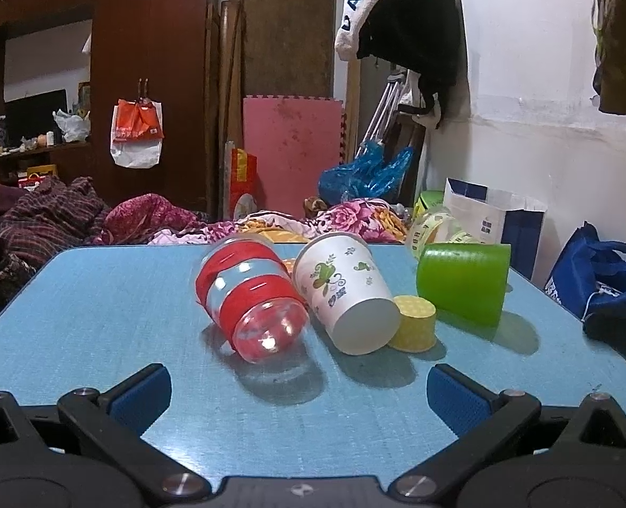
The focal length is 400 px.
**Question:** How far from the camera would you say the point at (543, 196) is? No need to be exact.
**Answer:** Approximately 0.90 m.

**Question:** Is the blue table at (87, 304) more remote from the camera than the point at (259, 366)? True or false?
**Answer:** True.

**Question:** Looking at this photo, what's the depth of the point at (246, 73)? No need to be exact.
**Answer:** Approximately 2.64 m.

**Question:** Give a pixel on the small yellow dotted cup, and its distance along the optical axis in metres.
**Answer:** (415, 323), 0.28 m

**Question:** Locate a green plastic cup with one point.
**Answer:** (463, 281)

